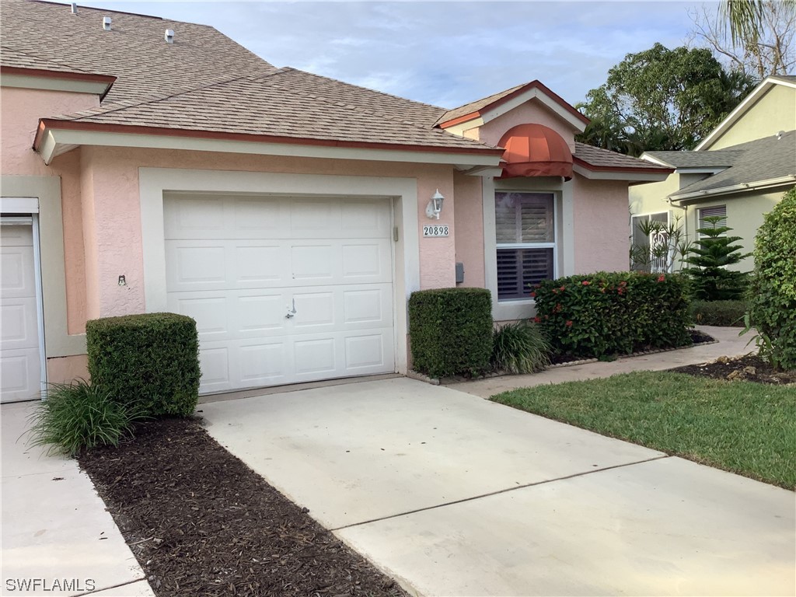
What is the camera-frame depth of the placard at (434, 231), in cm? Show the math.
Opposite edges: (422, 231), (449, 230)
Actual size across the line of sight ≈ 31.8 cm
Size in the image = sqrt((449 - 422)^2 + (231 - 230)^2) = 27 px
Focal length ≈ 710 px
Depth = focal length * actual size / size in the image = 710 * 31.8 / 27 = 836.2 cm
